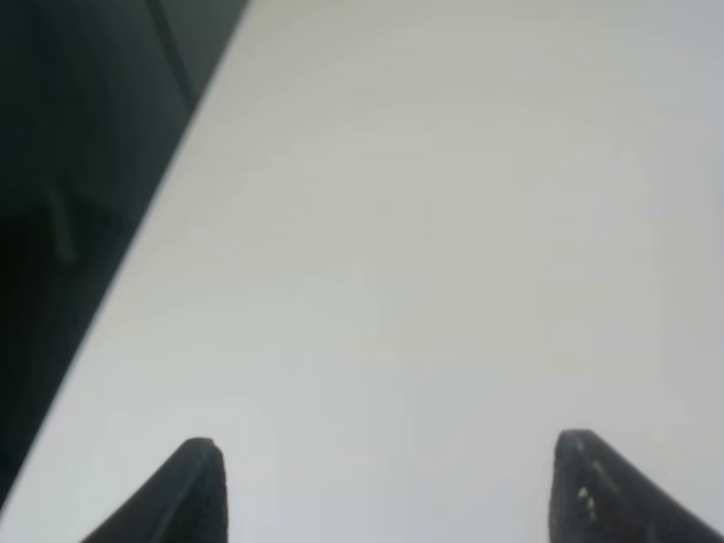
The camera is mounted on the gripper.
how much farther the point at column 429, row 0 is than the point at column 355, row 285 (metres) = 0.172
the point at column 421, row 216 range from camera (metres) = 0.526
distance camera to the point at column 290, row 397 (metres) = 0.453
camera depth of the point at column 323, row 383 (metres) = 0.457
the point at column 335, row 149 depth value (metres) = 0.571
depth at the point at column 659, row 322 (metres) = 0.464
